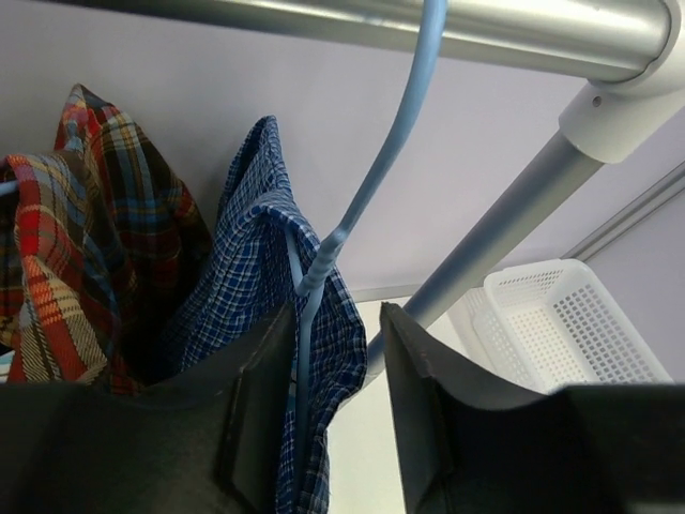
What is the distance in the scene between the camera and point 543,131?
1.569 ft

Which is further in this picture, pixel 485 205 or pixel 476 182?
pixel 485 205

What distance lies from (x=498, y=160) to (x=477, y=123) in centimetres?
8.4

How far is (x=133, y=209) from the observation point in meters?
0.320

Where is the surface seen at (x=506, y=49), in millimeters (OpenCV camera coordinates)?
(35, -46, 89)

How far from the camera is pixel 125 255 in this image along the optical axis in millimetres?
305

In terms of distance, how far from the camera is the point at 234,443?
0.069m

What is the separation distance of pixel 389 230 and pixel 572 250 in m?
0.489

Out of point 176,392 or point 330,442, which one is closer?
point 176,392

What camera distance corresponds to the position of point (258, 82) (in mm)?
319

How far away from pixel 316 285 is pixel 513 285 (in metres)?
0.651

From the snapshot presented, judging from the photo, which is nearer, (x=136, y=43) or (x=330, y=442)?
(x=136, y=43)

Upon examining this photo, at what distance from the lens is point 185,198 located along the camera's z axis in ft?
1.245

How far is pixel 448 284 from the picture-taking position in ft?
0.707

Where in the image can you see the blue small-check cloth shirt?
[252,269]

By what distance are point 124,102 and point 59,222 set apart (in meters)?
0.179

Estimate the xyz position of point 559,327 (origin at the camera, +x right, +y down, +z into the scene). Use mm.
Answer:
(406, 125, 783)

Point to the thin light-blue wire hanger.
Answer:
[369, 177]

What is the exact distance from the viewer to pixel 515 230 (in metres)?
0.175
